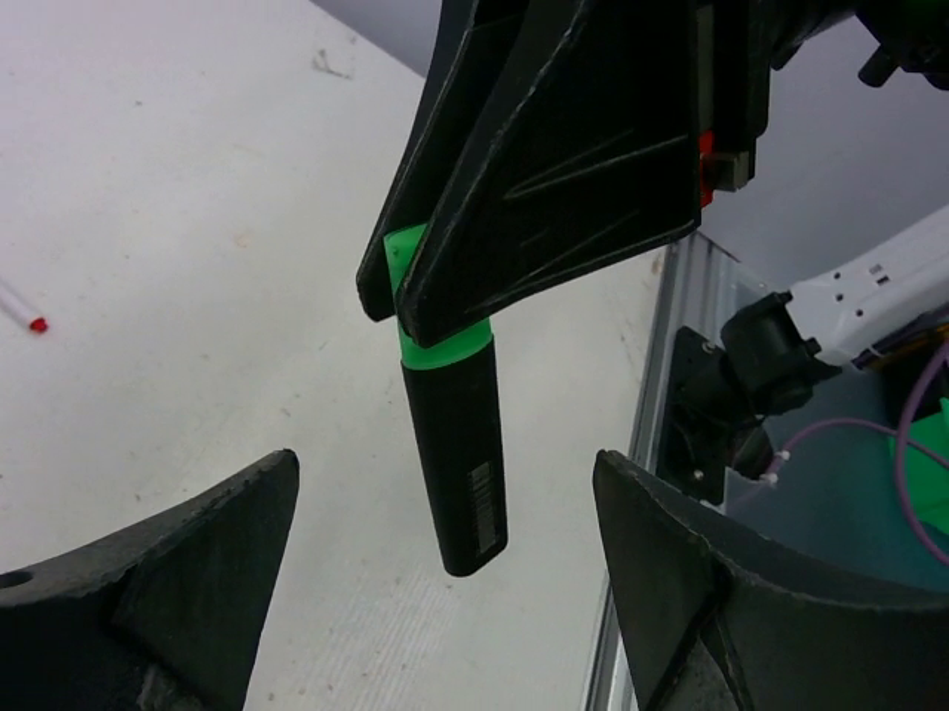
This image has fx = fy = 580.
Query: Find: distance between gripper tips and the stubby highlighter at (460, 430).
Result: 0.3 in
